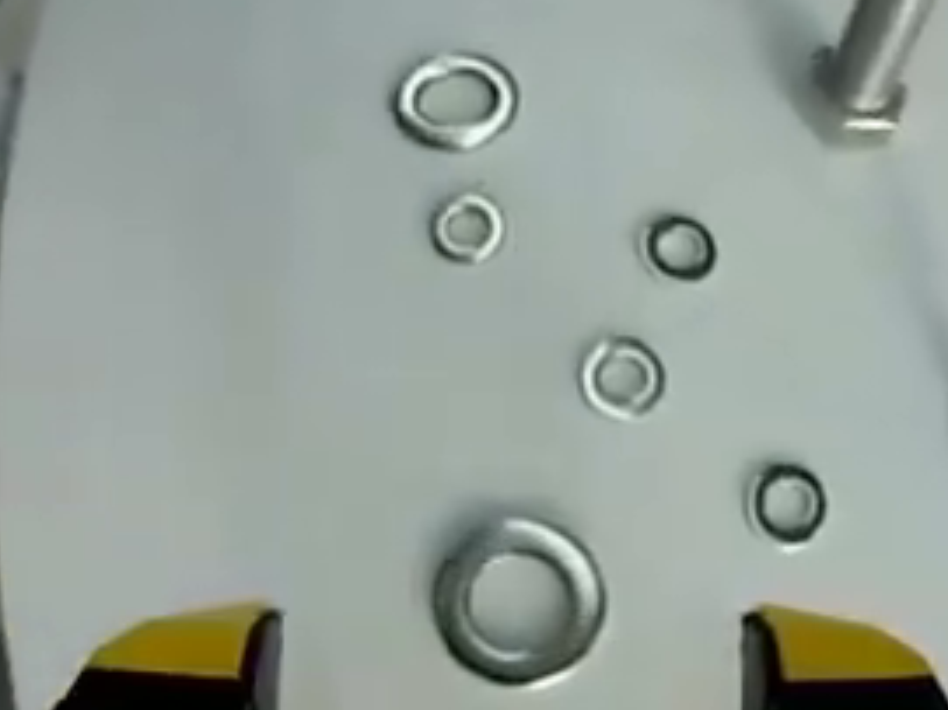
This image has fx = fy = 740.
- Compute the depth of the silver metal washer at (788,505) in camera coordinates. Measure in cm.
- Depth: 14.8 cm.
